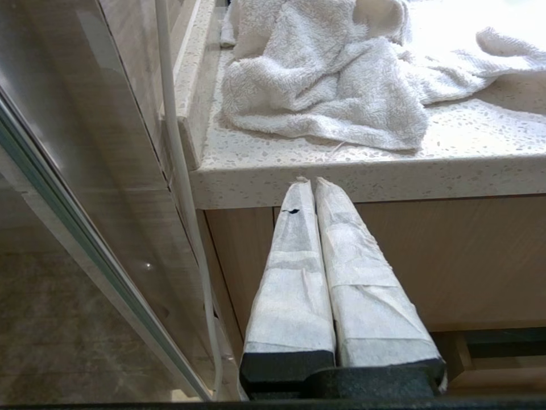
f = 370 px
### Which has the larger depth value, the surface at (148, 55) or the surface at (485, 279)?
the surface at (485, 279)

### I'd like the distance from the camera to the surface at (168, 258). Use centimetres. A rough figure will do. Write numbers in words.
twenty-nine centimetres

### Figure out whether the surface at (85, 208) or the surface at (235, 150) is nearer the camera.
the surface at (85, 208)

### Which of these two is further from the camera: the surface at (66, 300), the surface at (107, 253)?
the surface at (66, 300)

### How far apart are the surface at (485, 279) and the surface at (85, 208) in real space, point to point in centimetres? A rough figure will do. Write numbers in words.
forty-three centimetres

